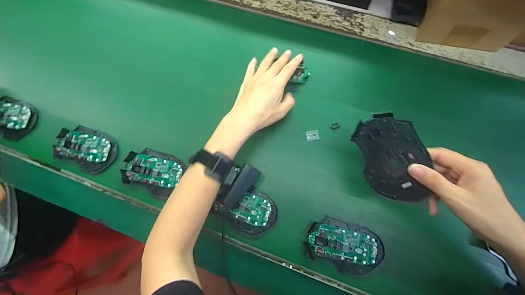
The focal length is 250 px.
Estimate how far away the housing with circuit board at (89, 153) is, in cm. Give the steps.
Edge pixels: (56, 136), (116, 158)
Actual size ≈ 11.4 cm
Apparent size = √((116 - 56)² + (158 - 136)²) = 64 px
Depth = focal length × actual size / apparent size = 250 × 11.4 / 64 = 44.5 cm
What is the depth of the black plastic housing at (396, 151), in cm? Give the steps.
Edge pixels: (391, 112), (391, 199)
Actual size ≈ 11.0 cm
Apparent size = 199 - 112 = 87 px
Depth = focal length × actual size / apparent size = 250 × 11.0 / 87 = 31.6 cm
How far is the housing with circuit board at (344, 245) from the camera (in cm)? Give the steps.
Edge pixels: (306, 235), (383, 259)
Actual size ≈ 12.5 cm
Apparent size = √((383 - 306)² + (259 - 235)²) = 81 px
Depth = focal length × actual size / apparent size = 250 × 12.5 / 81 = 38.6 cm
